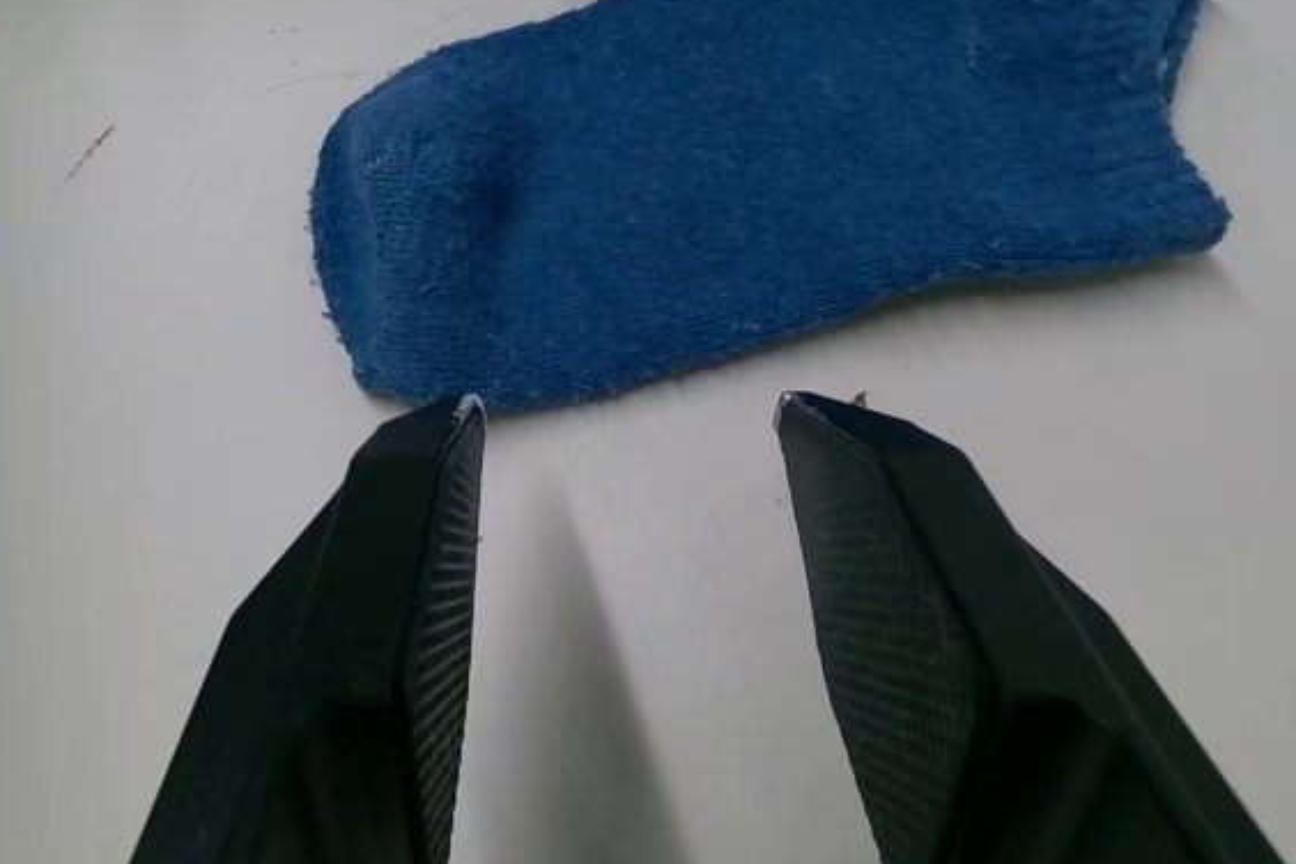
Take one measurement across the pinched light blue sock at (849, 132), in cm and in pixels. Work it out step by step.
Physical size: about 15.4 cm
Edge pixels: (319, 261), (1181, 53)
Size in pixels = sqrt((1181 - 319)^2 + (261 - 53)^2) = 887 px
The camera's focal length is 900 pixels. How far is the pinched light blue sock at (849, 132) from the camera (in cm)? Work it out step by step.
Distance = focal length * physical size / size in pixels = 900 * 15.4 / 887 = 15.6 cm
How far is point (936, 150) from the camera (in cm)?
14.8
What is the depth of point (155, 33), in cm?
18.8
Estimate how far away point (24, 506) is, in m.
0.139
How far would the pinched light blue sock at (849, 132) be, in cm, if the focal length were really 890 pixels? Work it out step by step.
Distance = focal length * physical size / size in pixels = 890 * 15.4 / 887 = 15.5 cm
